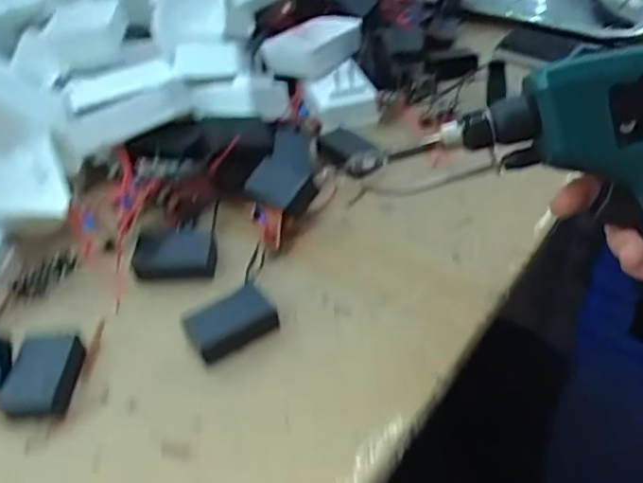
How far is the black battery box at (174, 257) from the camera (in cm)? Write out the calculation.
Endpoints: (132, 257), (216, 253)
Real span: about 5.5 cm
Span in pixels = sqrt((216 - 132)^2 + (257 - 253)^2) = 84 px
Focal length: about 610 px
Distance = focal length * real span / span in pixels = 610 * 5.5 / 84 = 39.9 cm
